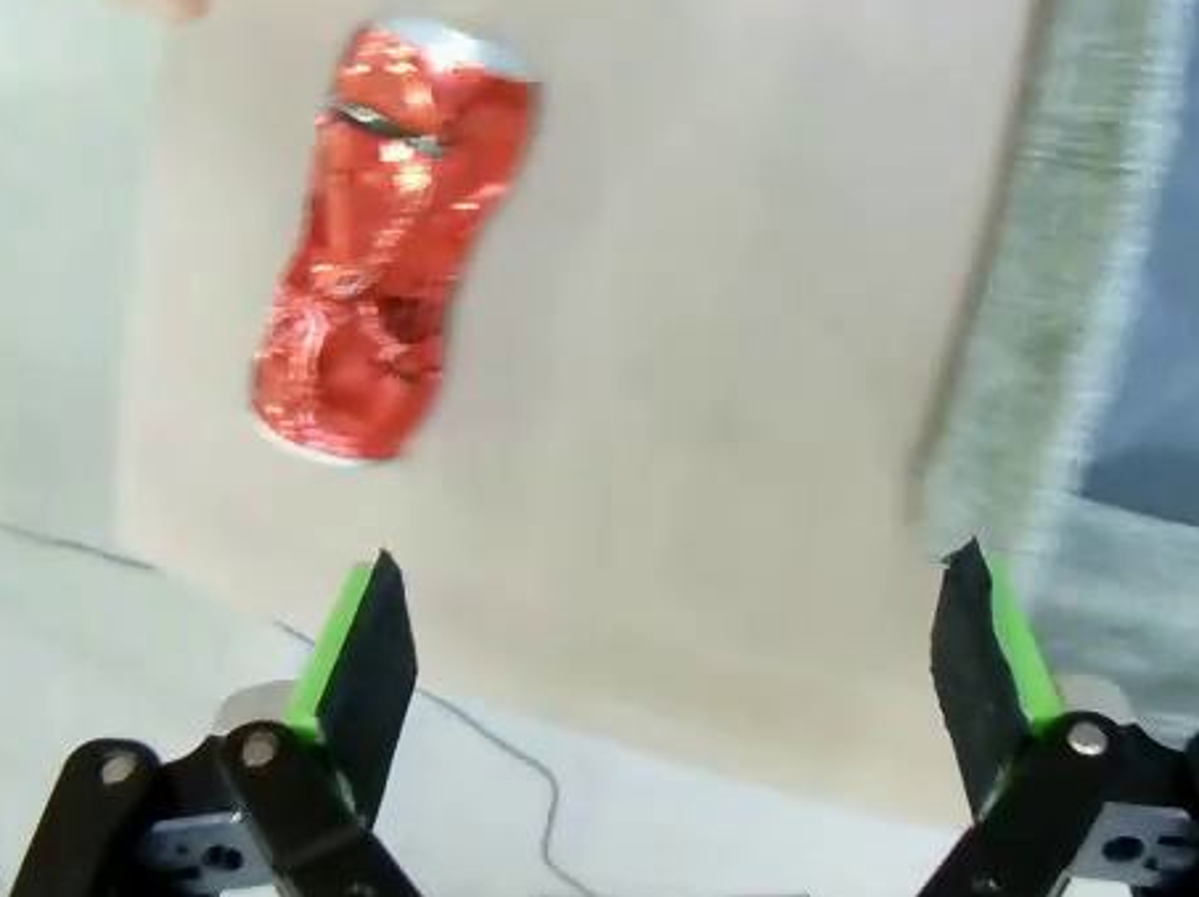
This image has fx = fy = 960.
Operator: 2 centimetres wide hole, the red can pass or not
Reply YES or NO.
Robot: NO.
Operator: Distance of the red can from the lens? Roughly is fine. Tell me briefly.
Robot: About 26 centimetres from the camera.
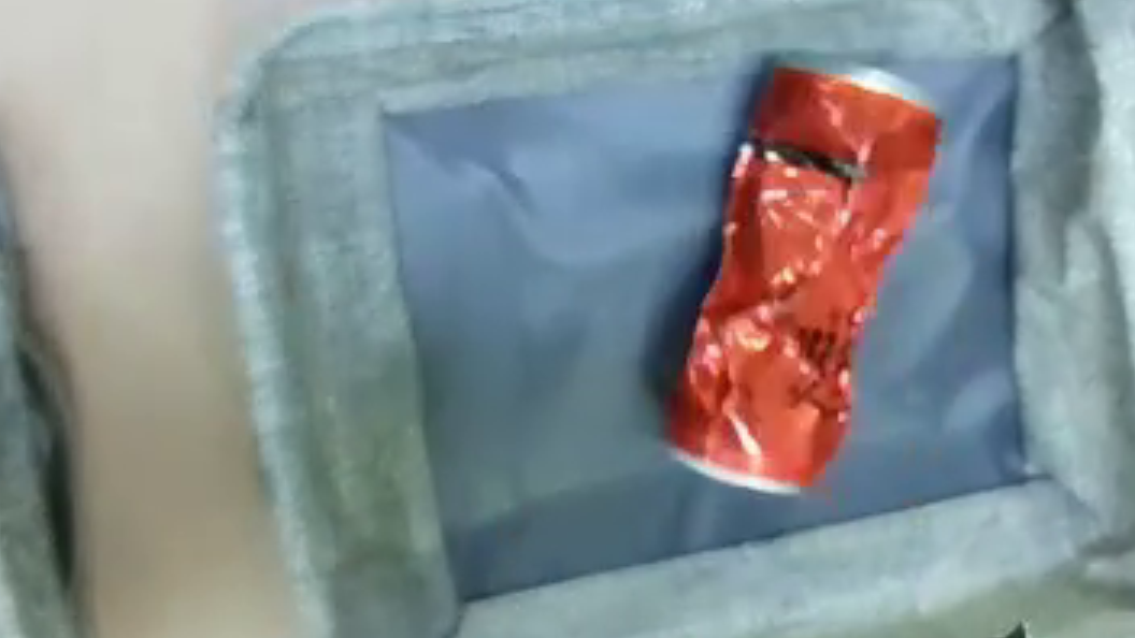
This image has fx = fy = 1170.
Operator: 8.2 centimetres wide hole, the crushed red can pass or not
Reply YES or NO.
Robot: YES.
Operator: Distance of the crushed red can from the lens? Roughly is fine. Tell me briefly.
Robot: About 33 centimetres from the camera.
